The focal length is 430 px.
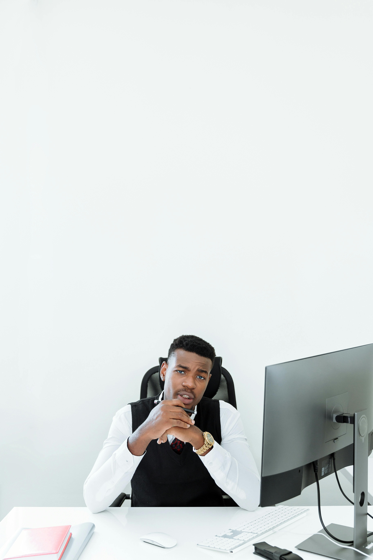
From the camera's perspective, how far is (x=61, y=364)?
7.69 feet

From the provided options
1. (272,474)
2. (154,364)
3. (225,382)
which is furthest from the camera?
(154,364)

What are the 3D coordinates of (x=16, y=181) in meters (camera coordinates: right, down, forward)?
(-0.93, -0.54, 2.36)

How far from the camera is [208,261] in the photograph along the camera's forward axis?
7.89 feet

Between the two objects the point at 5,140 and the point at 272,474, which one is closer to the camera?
the point at 272,474

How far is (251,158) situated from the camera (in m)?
2.44

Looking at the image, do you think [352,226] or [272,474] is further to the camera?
[352,226]

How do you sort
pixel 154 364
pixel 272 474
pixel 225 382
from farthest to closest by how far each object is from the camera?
pixel 154 364 > pixel 225 382 > pixel 272 474

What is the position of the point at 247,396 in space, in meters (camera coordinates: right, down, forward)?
(0.34, 0.64, 2.37)

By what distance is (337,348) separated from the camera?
242 centimetres

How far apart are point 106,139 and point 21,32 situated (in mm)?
734

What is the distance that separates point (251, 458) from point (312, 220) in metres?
1.39

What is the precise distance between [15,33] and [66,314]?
5.12 ft

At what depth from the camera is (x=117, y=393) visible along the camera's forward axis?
2.35 metres

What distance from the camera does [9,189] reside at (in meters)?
2.36

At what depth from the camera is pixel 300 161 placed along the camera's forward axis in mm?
2447

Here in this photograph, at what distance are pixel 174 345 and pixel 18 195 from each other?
1265 mm

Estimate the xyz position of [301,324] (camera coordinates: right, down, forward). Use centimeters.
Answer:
(64, 25, 240)

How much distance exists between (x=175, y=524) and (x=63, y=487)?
125 centimetres

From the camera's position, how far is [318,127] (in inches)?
96.6

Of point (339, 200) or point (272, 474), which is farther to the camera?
point (339, 200)

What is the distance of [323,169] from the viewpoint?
2449mm

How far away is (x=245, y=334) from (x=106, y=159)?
48.7 inches
